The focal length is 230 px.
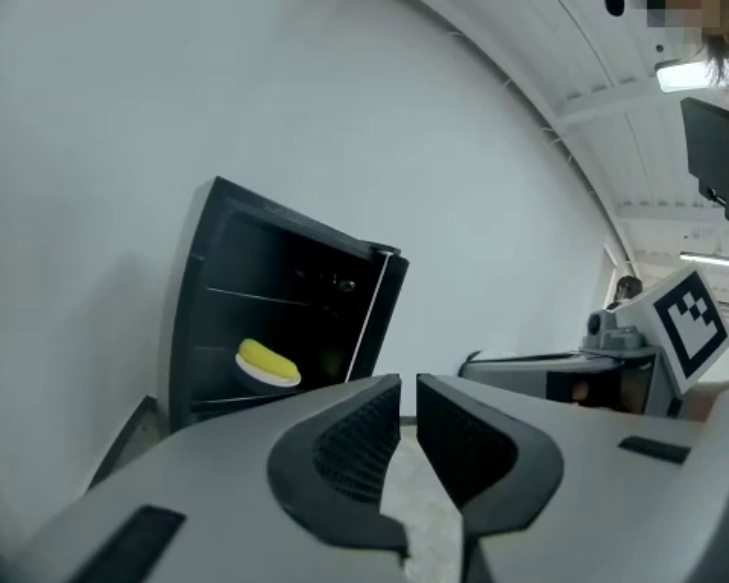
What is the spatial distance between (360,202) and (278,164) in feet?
1.399

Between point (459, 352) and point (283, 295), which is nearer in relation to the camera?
point (283, 295)

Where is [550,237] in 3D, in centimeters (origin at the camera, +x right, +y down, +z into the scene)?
(179.1, -48.6, 172.4)

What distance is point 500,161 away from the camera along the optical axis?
4.381 ft

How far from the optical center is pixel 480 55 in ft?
3.516

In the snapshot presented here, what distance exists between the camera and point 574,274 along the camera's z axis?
2.075 m

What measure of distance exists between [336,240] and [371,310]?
18.0 cm

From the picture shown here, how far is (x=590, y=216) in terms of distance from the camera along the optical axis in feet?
6.663

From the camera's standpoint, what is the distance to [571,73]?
0.903 meters

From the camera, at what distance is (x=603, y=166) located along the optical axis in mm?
1651

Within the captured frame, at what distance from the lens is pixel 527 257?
1.635 metres

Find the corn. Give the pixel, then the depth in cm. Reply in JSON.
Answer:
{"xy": [269, 362], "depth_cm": 58.3}

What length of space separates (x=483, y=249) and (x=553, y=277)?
3.914 ft

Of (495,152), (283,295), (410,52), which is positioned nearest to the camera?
(283,295)

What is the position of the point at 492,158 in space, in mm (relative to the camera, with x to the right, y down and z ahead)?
(905, -956, 1305)

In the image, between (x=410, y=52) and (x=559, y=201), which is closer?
(x=410, y=52)

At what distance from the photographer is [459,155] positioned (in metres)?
1.212

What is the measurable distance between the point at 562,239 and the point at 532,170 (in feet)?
2.962
